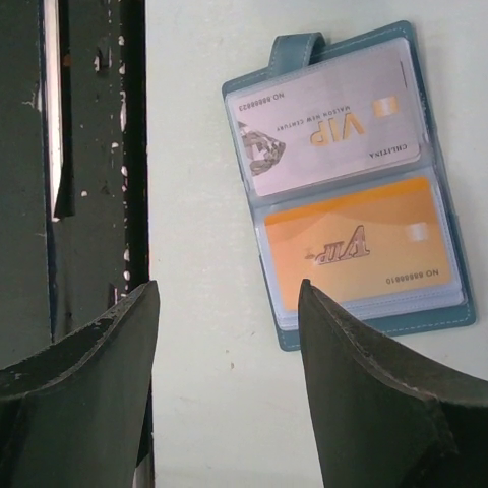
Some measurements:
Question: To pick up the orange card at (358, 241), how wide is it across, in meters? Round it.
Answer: About 0.05 meters, judging by the image.

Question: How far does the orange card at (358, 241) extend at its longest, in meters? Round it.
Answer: That's around 0.09 meters.

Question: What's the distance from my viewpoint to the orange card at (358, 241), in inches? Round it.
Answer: That's 9 inches.

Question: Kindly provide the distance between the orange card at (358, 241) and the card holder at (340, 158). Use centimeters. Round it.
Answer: Approximately 4 centimeters.

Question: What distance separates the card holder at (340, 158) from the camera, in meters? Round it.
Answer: The depth is 0.23 meters.

